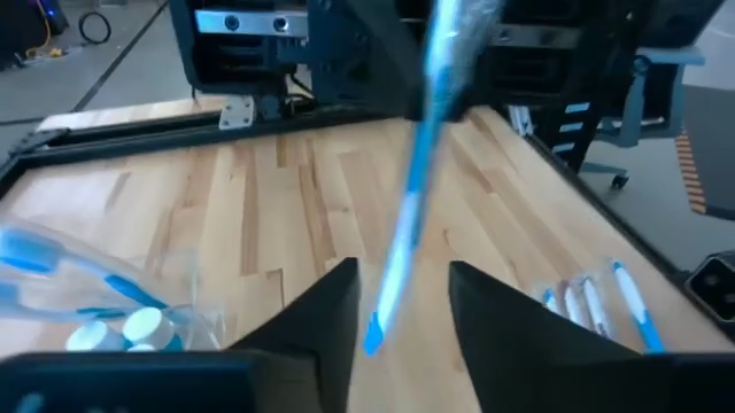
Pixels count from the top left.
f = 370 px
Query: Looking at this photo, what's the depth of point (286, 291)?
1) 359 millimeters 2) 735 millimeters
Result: 1
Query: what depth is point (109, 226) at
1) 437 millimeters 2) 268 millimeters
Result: 1
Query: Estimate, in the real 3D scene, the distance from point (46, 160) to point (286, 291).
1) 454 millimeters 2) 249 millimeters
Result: 1
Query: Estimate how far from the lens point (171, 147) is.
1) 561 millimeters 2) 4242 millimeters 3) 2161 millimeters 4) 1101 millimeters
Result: 1
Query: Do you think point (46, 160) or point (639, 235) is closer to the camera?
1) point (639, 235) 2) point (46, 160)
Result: 1
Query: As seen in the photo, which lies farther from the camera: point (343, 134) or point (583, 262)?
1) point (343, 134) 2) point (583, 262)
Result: 1
